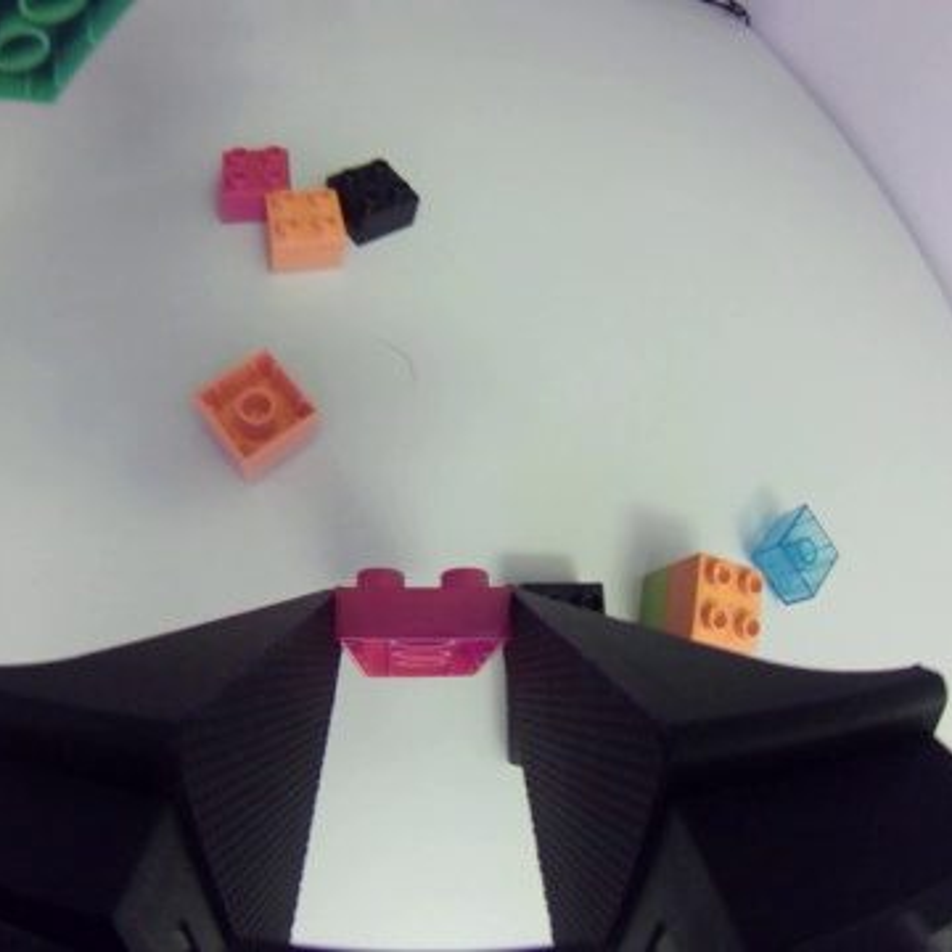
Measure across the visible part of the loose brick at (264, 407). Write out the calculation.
True size ≈ 3.3 cm
Edges: (218, 439), (297, 386)
Size in the image = √((297 - 218)² + (439 - 386)²) = 95 px
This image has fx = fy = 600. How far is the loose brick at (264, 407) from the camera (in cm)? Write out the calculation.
Distance = focal length · true size / size in the image = 600 · 3.3 / 95 = 20.8 cm
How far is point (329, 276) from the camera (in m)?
0.250
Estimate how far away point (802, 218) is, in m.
0.378
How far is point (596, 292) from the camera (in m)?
0.283
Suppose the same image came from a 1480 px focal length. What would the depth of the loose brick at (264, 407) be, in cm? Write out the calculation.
Distance = focal length · true size / size in the image = 1480 · 3.3 / 95 = 51.4 cm
